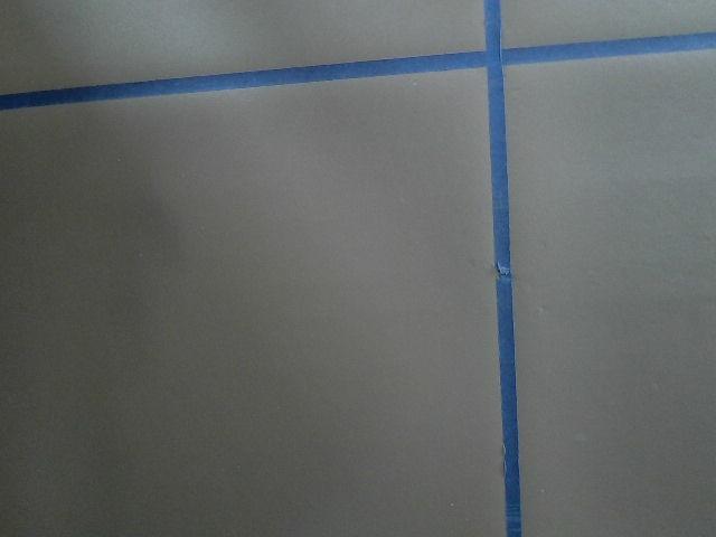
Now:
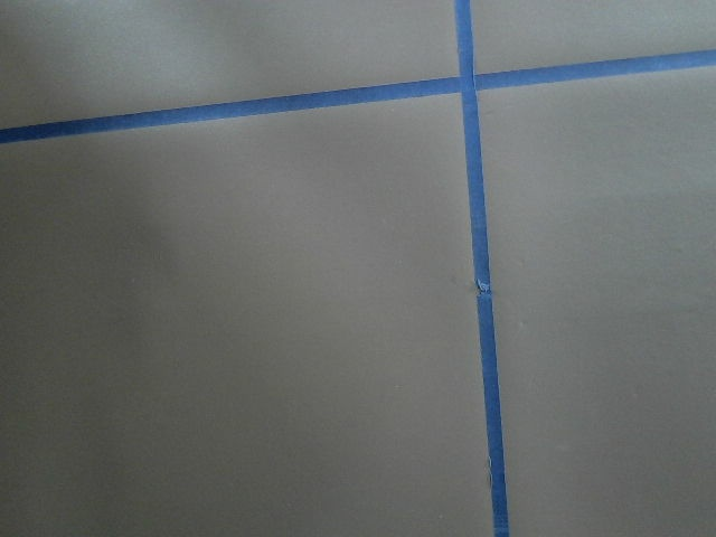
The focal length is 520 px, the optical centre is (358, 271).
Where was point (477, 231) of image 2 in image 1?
[498, 212]
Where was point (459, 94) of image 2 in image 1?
[484, 69]
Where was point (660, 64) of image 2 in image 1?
[695, 43]
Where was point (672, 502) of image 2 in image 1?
[689, 495]
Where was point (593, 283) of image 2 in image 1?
[617, 269]
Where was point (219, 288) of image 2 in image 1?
[230, 265]
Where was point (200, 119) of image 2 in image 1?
[213, 88]
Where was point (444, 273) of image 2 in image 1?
[463, 255]
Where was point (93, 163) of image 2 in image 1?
[100, 133]
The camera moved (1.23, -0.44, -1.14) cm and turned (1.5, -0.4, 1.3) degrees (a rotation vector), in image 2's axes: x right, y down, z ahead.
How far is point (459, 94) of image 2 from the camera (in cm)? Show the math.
Match in image 1: (484, 69)
Lens distortion: small
Without the rotation = (484, 69) rotated by (-1.5, 0.4, -1.3) degrees = (482, 81)
Shift in x = 482 - 459 = 23 px
Pixels from centre = 482 - 358 = 124 px
Depth = (focal length · move right - pixels from centre · move ahead) / shift = (520 · 1.23 - 124 · (-1.14)) / 23 = (639.6 - (-141.36)) / 23 = 780.96 / 23 = 34.0 cm
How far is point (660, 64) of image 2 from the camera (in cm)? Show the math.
Match in image 1: (695, 43)
Lens distortion: small
Without the rotation = (695, 43) rotated by (-1.5, 0.4, -1.3) degrees = (691, 51)
Shift in x = 691 - 660 = 31 px
Pixels from centre = 691 - 358 = 333 px
Depth = (focal length · move right - pixels from centre · move ahead) / shift = (520 · 1.23 - 333 · (-1.14)) / 31 = (639.6 - (-379.62)) / 31 = 1019.22 / 31 = 32.9 cm
